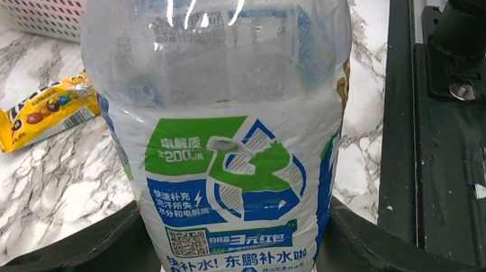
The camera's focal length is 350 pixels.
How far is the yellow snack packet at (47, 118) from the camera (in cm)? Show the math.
Real size ≈ 4.5 cm
Edges: (36, 91), (54, 134)
Size in pixels = √((54 - 36)² + (134 - 91)²) = 47 px
Distance from the camera = focal length × real size / size in pixels = 350 × 4.5 / 47 = 33.5 cm
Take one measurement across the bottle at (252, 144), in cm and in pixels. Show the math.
Real size ≈ 5.3 cm
Edges: (115, 144), (337, 144)
Size in pixels = 337 - 115 = 222 px
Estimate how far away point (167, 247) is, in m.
0.10
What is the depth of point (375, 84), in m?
0.41
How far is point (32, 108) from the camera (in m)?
0.34
